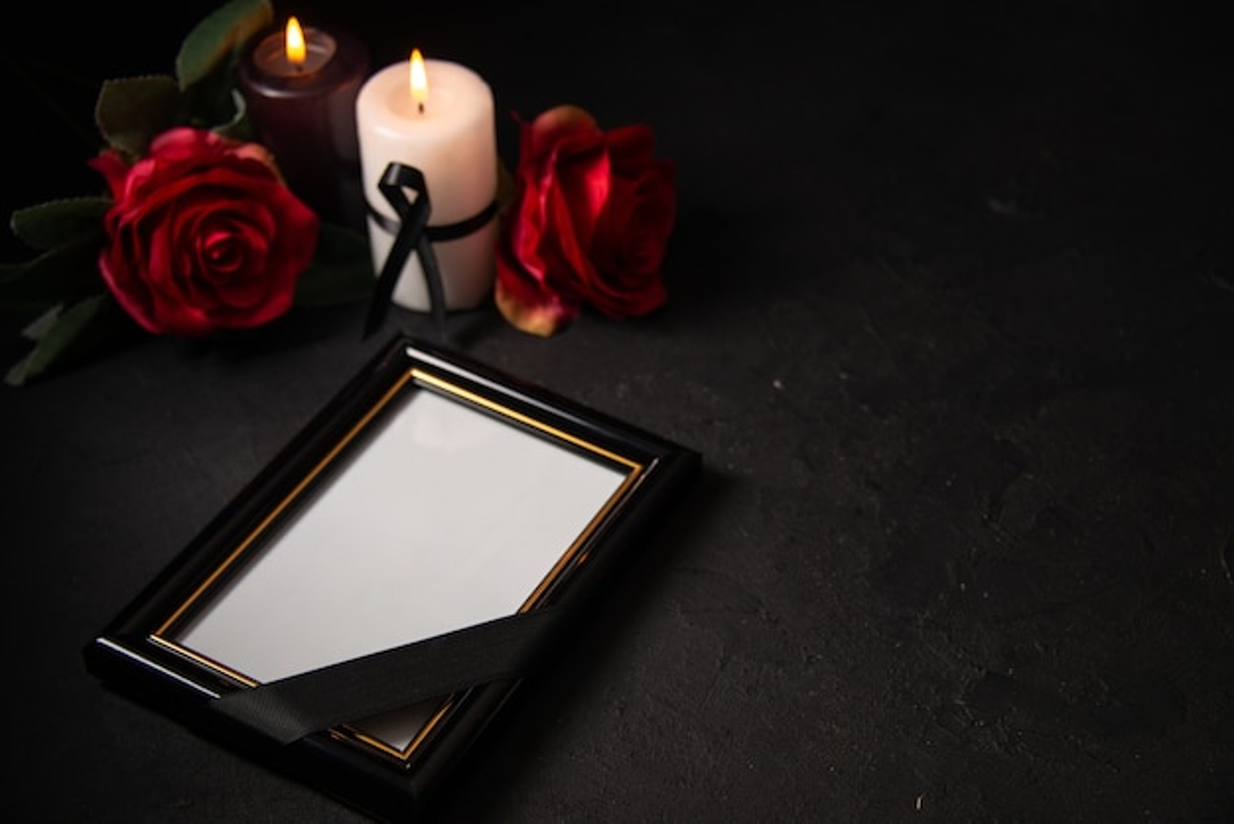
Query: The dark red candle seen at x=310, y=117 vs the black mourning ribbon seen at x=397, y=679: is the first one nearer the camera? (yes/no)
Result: no
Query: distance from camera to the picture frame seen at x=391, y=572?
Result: about 886 millimeters
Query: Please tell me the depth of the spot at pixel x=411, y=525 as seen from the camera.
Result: about 903 millimeters
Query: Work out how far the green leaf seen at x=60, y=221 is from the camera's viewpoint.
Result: about 939 millimeters
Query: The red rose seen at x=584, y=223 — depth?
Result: about 962 millimeters
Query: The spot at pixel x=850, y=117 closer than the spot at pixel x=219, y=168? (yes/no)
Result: no
